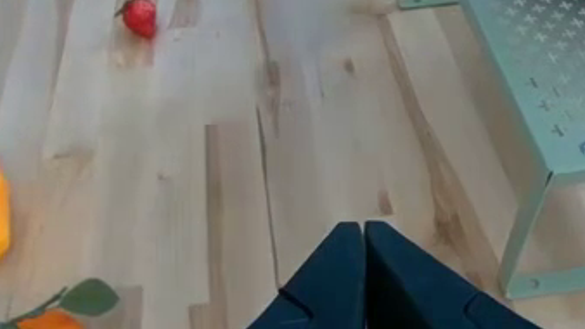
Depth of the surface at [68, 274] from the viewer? 38.9 cm
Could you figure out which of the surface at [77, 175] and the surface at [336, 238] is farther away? the surface at [77, 175]
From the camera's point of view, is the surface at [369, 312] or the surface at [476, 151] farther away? the surface at [476, 151]
